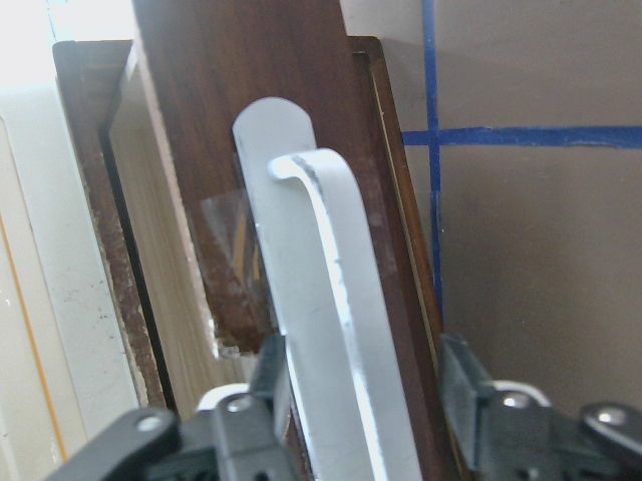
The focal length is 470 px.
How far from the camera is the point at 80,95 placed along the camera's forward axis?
9.45 inches

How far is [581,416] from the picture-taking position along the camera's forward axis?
0.103 metres

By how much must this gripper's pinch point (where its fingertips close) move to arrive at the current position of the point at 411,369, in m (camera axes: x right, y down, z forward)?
(0.021, 0.013, 0.026)

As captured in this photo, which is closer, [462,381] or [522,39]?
[462,381]

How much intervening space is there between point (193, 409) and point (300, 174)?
173mm

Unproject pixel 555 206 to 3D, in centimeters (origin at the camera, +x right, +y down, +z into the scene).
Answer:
(11.8, -1.6, 24.5)

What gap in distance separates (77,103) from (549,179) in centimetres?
24.6

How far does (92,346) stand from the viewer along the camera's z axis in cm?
24.0

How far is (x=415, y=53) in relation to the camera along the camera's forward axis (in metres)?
0.303

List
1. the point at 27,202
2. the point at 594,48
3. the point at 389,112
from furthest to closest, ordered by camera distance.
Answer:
1. the point at 389,112
2. the point at 27,202
3. the point at 594,48

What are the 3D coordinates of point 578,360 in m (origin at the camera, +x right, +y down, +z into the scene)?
(0.136, 0.066, 0.255)

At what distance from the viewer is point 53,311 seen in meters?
0.234

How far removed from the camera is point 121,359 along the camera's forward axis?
24.5cm

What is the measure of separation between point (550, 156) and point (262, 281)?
0.555 feet

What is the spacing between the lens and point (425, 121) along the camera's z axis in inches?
12.13

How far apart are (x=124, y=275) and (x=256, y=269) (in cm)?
12.3

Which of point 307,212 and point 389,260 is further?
point 389,260

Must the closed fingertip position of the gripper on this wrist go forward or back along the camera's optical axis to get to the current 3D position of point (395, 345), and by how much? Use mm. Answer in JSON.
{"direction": "forward", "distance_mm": 20}

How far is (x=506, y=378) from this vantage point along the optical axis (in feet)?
0.996

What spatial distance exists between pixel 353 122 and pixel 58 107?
0.162 m

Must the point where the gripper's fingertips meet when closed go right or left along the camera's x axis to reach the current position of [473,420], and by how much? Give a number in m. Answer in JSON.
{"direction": "right", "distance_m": 0.024}

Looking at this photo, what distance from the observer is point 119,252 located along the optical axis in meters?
0.244

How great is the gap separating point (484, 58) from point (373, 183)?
0.135 metres

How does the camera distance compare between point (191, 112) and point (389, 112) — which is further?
point (389, 112)

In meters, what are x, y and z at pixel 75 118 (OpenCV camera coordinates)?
(-0.129, -0.061, 0.239)

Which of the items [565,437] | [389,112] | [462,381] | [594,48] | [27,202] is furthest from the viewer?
[389,112]

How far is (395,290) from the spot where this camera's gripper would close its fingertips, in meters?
0.032
